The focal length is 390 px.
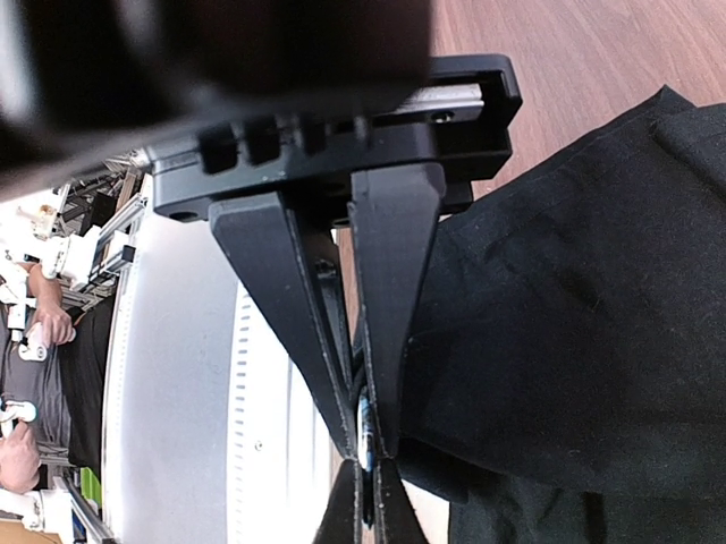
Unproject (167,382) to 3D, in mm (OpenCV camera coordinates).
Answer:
(-253, 142, 425)

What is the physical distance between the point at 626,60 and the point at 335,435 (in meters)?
0.286

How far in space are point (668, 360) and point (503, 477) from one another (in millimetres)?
108

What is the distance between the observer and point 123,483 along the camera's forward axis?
1.506 feet

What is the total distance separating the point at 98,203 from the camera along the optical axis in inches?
114.55

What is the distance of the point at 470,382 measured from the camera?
213 mm

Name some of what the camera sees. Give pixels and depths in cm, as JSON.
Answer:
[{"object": "brooch", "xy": [363, 417], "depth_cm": 9.6}]

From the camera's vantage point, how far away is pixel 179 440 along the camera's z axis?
1.244 ft

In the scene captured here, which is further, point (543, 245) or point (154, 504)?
point (154, 504)

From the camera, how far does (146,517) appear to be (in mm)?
393

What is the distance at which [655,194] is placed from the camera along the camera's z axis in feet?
0.562

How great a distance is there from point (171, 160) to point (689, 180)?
0.240 metres

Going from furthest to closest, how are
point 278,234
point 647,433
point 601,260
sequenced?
point 601,260
point 647,433
point 278,234

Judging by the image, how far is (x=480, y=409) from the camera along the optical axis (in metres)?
0.203

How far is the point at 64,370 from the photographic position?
2.314 feet

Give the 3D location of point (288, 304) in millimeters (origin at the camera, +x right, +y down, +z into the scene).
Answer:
(-19, 8, 89)

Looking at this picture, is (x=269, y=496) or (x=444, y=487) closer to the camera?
(x=444, y=487)

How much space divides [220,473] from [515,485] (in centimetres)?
28.0
